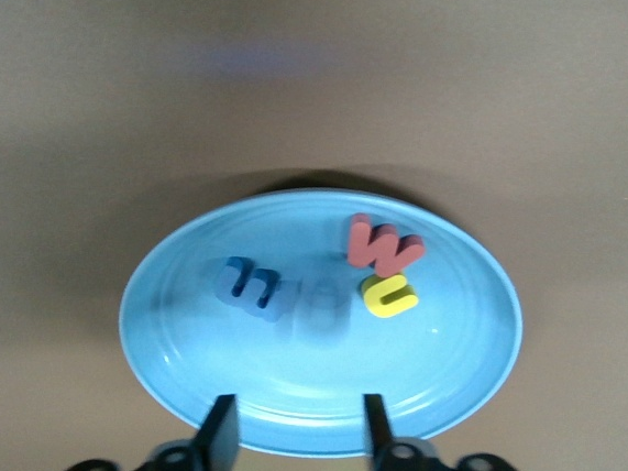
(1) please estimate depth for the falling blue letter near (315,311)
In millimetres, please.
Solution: 224
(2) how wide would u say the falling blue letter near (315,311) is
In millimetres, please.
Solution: 26
